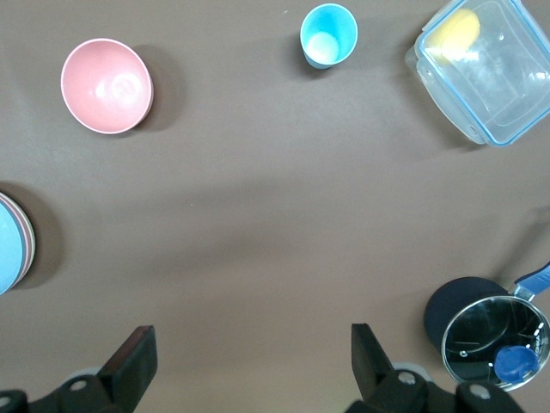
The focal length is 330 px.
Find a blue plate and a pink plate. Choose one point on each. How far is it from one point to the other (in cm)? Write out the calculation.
Blue plate: pixel (12, 241), depth ≈ 55.1 cm
Pink plate: pixel (106, 79), depth ≈ 52.4 cm
Difference across the image ≈ 31.1 cm
Depth difference = 55.1 - 52.4 = 2.7 cm
Distance = sqrt(difference across the image^2 + depth difference^2) = sqrt(31.1^2 + 2.7^2) = 31.2 cm
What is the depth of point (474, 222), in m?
0.57
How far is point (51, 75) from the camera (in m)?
0.54
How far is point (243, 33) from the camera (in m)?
0.52
